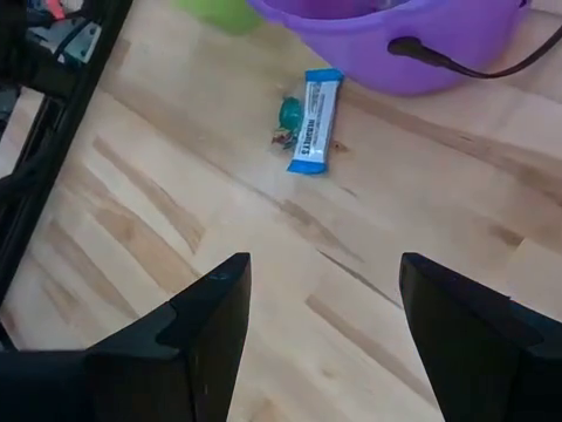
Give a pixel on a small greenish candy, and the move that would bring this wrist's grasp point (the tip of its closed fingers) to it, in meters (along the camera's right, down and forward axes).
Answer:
(292, 114), offset (-0.006, -0.104, 0.230)

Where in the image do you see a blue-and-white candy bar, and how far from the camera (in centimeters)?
(315,136), 31.9 centimeters

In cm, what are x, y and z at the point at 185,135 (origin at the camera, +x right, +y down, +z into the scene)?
(-10.3, -8.2, 41.9)

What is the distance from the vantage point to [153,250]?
1.394ft

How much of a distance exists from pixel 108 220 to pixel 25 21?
0.25 meters

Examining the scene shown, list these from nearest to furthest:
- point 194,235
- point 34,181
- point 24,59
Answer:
1. point 194,235
2. point 24,59
3. point 34,181

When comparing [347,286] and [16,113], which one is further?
[16,113]

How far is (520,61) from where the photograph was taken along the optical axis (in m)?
0.25

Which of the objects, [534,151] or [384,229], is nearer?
[534,151]

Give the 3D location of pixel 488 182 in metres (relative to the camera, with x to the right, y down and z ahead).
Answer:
(0.144, -0.020, 0.256)

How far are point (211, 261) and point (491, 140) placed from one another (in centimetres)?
26.6

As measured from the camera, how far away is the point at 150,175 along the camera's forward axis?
44.2cm

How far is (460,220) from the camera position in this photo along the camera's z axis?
0.26 m

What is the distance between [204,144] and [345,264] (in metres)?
0.20

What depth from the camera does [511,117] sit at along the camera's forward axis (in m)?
0.25

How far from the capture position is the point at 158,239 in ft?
1.39

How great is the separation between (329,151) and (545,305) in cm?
19.0

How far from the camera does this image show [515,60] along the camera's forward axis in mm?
254

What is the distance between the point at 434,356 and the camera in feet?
0.28
